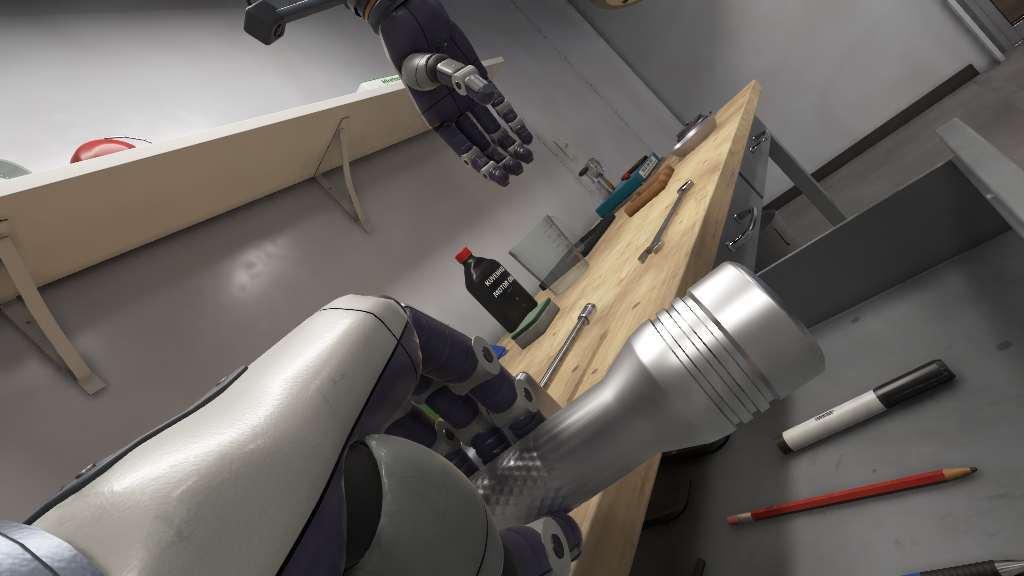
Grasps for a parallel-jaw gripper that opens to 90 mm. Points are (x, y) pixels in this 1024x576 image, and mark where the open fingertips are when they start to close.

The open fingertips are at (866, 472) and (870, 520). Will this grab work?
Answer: Yes

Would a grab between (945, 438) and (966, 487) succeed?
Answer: No

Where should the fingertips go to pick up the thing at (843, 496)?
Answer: [[833, 524], [841, 479]]

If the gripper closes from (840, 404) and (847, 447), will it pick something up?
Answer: Yes

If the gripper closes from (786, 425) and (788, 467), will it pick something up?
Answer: No

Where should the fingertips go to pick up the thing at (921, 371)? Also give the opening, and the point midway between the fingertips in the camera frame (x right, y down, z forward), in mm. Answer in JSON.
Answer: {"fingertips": [[846, 398], [880, 437]], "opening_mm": 60, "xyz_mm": [277, 102, 397]}

